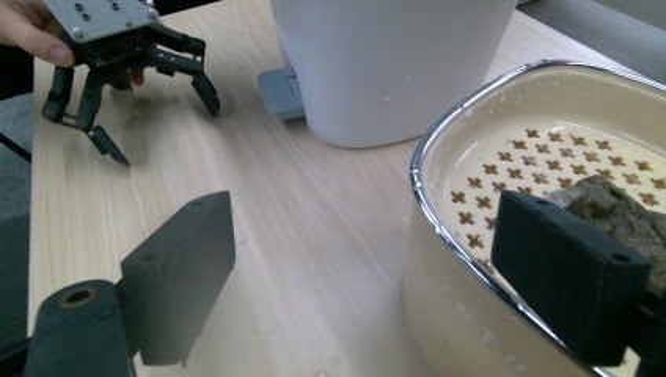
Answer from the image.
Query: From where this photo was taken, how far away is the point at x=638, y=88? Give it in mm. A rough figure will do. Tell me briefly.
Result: Roughly 163 millimeters from the viewpoint.
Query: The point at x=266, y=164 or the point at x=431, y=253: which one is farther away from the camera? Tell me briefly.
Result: The point at x=266, y=164 lies farther out.
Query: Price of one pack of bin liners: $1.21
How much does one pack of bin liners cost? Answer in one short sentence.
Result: One pack of bin liners costs $1.21.
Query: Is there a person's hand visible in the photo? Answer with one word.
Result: Yes
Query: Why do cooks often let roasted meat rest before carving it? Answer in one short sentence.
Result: Resting helps the meat keep its juices when it is cut.
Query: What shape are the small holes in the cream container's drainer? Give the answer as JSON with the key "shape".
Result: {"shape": "cross"}
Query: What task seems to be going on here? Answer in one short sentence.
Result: A gripper seems to be reaching for a dark, crumpled lump in a cream container with a drainer.
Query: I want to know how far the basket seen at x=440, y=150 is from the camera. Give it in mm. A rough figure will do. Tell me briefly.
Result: Around 150 millimeters.
